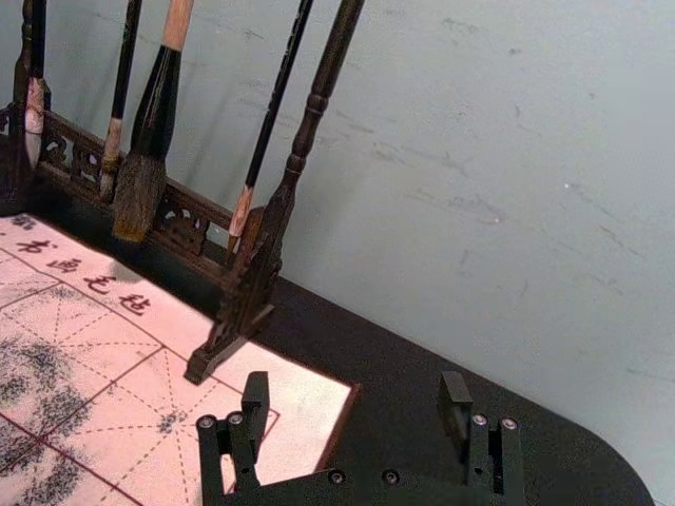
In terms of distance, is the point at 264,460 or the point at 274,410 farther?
the point at 274,410

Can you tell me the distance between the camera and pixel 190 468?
0.24m

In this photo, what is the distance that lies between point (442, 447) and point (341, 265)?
0.19 meters

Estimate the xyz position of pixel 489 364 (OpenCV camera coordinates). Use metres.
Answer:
(0.156, 0.112, 0.417)

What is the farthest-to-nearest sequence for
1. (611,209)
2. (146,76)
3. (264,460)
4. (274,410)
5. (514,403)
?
(146,76) → (514,403) → (611,209) → (274,410) → (264,460)

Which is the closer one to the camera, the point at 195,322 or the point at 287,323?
the point at 195,322

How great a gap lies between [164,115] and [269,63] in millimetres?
152

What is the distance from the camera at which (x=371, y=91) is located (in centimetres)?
37.3

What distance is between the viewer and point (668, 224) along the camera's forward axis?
1.121ft

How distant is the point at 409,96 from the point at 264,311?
227 millimetres

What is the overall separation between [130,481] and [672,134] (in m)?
0.44

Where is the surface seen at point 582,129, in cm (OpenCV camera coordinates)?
(20.4, -10.2, 33.8)

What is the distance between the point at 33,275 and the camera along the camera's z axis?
1.062 ft

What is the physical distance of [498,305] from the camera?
0.40 metres

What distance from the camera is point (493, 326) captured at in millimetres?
406

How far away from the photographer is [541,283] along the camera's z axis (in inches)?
15.05

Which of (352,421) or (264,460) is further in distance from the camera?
(352,421)

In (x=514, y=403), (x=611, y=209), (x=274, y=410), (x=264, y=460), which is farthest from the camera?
(x=514, y=403)

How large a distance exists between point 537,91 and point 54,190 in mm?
448

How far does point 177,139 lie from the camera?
0.44 metres

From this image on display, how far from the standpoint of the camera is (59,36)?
44.5 centimetres

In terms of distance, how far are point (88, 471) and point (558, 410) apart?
0.41 m

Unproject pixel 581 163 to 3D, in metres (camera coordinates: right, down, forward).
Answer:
(0.207, -0.075, 0.346)
